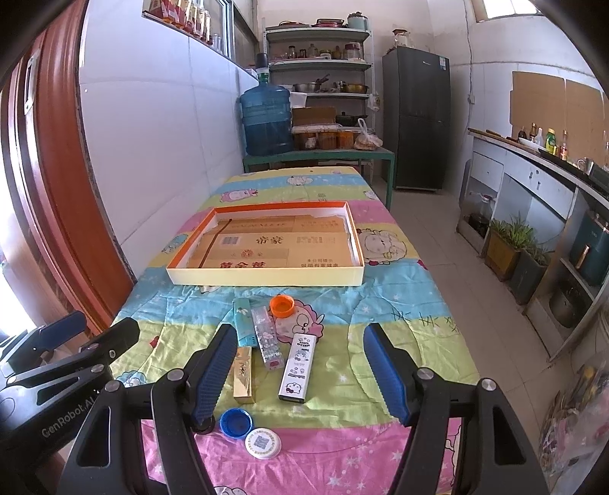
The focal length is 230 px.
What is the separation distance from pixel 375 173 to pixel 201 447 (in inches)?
106.80

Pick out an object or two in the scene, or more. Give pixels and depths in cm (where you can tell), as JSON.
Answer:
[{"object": "white round lid", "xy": [263, 442], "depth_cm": 15.6}, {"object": "blue cap", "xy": [236, 421], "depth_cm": 17.9}, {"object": "clear patterned stick box", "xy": [267, 337]}, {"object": "blue water jug", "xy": [268, 119]}, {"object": "teal box", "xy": [243, 321], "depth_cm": 27.0}, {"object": "gold box", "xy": [243, 374], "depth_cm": 20.7}]

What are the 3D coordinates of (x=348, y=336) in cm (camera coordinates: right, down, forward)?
(5.4, 8.1, 25.9)

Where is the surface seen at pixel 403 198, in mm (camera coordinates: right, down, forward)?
(939, -625, 1954)

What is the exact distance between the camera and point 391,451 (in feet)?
0.483

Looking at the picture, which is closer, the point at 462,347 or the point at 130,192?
the point at 462,347

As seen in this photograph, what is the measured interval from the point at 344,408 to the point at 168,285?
1.059 feet

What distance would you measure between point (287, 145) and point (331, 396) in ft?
3.988

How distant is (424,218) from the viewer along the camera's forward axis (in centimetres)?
162.1

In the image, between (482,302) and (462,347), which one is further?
(482,302)

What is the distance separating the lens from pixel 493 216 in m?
1.018

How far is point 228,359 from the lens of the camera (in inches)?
4.05

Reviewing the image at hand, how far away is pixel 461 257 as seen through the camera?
1207 millimetres

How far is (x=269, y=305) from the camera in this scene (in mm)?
306

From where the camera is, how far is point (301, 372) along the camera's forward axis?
0.215 metres

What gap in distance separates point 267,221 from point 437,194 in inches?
88.98

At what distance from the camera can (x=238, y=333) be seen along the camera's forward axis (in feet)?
0.842

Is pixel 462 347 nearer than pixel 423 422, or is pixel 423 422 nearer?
pixel 423 422
